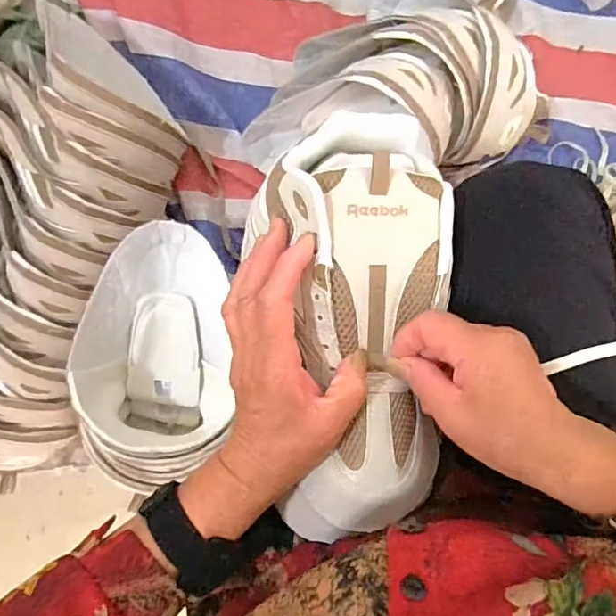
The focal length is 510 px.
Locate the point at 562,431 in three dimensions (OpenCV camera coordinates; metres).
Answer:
(0.137, 0.067, 0.260)

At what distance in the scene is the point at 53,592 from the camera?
281 mm

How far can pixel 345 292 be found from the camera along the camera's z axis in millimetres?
318

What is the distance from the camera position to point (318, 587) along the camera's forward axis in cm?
22.8

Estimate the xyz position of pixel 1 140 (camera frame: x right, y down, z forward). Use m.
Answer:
(-0.345, -0.189, 0.633)

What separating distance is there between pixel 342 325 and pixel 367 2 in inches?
22.14

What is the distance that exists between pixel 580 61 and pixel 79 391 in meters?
0.766

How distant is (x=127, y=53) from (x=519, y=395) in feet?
2.423

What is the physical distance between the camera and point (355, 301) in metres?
0.319

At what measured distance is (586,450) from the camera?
0.255m

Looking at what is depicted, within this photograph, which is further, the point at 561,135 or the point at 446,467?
the point at 561,135

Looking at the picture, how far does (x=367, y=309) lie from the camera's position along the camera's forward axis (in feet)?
1.054

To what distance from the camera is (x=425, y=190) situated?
322mm

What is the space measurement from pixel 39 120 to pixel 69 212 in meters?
0.104

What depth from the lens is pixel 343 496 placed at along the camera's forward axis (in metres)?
0.315

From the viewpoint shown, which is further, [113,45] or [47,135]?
[113,45]

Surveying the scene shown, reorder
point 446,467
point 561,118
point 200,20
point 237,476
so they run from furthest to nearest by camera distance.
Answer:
point 200,20 > point 561,118 > point 446,467 > point 237,476

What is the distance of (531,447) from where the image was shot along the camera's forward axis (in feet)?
0.860

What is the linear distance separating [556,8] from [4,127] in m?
0.725

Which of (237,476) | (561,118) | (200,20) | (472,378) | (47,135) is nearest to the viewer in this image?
(472,378)

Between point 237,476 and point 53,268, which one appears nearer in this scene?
point 237,476

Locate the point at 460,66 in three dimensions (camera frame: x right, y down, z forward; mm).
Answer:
(167, -260, 558)

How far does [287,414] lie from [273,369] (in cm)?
2.7
